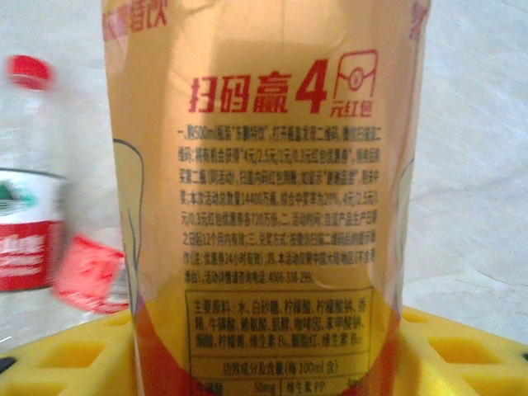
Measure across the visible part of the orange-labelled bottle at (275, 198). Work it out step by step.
Physical span ≈ 5.6 cm
Opposite edges: (120, 198), (408, 198)
Span in the image = 408 - 120 = 288 px
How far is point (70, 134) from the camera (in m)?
0.304
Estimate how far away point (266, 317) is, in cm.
5.6
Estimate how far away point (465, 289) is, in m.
0.249
